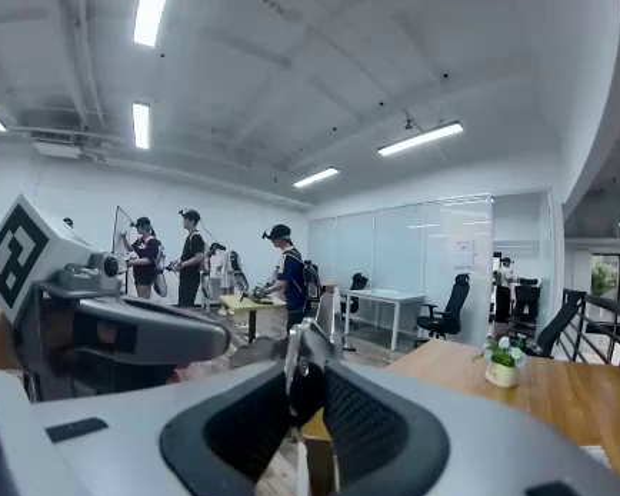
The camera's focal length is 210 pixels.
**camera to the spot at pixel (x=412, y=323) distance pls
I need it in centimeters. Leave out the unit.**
340

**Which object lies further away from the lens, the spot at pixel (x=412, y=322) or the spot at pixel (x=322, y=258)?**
spot at pixel (x=322, y=258)

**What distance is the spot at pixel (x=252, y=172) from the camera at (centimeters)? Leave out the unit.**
482

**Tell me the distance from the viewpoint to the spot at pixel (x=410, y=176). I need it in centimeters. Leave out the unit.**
378

